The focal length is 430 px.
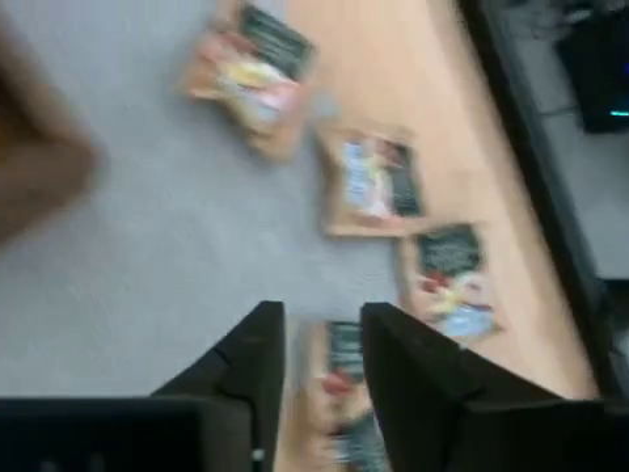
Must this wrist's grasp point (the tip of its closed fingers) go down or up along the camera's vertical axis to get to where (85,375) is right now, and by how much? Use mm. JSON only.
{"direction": "down", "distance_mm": 35}

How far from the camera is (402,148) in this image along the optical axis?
0.265m

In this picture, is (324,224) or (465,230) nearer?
(324,224)

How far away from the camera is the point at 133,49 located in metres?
0.182

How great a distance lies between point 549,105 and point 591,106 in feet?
0.702

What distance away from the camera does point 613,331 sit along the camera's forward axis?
0.320 meters

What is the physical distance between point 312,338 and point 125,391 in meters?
0.091

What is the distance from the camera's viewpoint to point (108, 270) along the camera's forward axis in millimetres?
167

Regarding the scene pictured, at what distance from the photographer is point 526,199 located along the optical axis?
0.321 meters

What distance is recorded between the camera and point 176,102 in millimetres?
190

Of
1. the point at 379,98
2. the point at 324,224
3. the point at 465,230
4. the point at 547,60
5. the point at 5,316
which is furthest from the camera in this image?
the point at 547,60

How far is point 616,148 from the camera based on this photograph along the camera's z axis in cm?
241.2

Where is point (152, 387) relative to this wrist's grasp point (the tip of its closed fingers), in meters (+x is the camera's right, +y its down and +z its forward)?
(-0.069, 0.044, 0.063)

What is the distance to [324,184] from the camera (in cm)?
22.8

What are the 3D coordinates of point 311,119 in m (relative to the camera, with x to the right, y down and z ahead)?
(-0.002, -0.062, 0.228)

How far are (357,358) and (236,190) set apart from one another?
0.106m

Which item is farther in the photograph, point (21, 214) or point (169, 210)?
point (169, 210)

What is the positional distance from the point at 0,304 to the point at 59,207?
4.1cm

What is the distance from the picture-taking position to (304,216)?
22.0 cm

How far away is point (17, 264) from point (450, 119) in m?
0.261

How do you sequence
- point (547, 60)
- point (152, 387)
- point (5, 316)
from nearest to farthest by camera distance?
1. point (5, 316)
2. point (152, 387)
3. point (547, 60)

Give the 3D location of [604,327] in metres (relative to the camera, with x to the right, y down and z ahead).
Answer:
(0.207, 0.065, 0.320)

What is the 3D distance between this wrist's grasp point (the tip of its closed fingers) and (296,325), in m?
0.106

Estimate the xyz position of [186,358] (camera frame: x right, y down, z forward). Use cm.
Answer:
(-5.6, 5.3, 18.1)

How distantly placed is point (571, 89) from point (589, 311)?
7.579ft

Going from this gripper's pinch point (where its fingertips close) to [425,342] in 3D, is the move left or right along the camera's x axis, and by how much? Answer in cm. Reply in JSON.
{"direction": "right", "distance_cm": 1.8}

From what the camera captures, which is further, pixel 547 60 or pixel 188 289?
pixel 547 60
